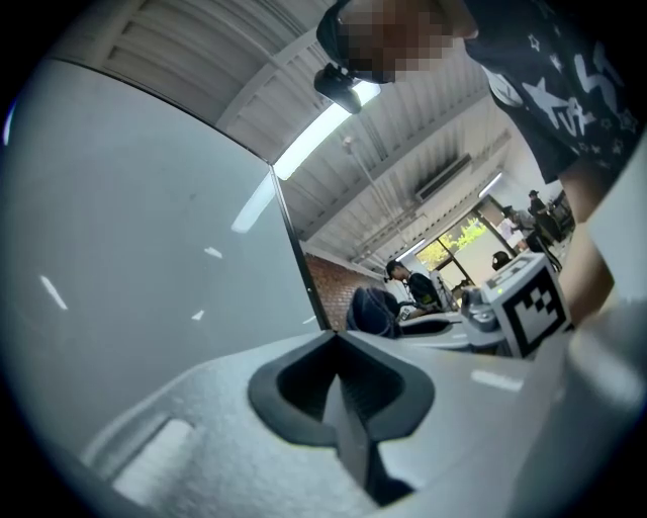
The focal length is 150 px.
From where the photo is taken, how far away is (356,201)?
1.935m

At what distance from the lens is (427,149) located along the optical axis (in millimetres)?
1745

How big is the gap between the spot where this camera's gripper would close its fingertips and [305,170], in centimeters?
175.4

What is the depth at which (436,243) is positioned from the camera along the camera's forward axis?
407.5cm

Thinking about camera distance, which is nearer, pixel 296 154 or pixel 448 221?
pixel 296 154

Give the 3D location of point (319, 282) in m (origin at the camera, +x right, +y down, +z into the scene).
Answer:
(-0.118, 0.321, 1.860)

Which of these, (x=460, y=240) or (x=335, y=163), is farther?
(x=460, y=240)

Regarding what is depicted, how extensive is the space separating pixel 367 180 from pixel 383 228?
4.451ft

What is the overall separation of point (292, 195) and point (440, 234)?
445.5cm

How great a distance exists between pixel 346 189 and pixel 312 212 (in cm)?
55.5

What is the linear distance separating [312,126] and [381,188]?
1.503 meters

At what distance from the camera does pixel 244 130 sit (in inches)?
38.19

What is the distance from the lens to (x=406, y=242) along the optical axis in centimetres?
420.4

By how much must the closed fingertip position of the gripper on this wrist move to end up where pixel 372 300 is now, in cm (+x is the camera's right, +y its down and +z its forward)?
(3.5, -0.9, 3.8)

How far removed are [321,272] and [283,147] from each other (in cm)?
153.8

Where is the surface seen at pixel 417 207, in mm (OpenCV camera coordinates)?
(1567, -879, 2453)

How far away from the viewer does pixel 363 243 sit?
310.8 centimetres

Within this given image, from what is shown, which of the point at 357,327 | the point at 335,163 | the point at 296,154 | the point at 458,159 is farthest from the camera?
the point at 458,159

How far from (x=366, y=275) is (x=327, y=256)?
1377mm

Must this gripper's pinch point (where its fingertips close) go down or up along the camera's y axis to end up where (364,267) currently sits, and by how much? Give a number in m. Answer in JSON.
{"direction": "down", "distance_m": 0.206}

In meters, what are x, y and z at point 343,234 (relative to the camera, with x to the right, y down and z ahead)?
(0.236, -0.392, 2.608)

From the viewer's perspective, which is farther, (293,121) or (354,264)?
(354,264)

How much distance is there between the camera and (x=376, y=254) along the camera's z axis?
3.659m

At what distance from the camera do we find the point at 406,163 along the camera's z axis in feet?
6.090

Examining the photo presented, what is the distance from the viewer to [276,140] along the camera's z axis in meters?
1.156

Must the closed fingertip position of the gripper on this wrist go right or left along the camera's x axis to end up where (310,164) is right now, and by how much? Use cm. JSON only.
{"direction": "left", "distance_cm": 20.9}

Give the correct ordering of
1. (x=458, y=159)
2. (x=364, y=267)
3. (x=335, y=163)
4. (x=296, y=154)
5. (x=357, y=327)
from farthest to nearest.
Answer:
(x=364, y=267) > (x=458, y=159) > (x=335, y=163) > (x=296, y=154) > (x=357, y=327)
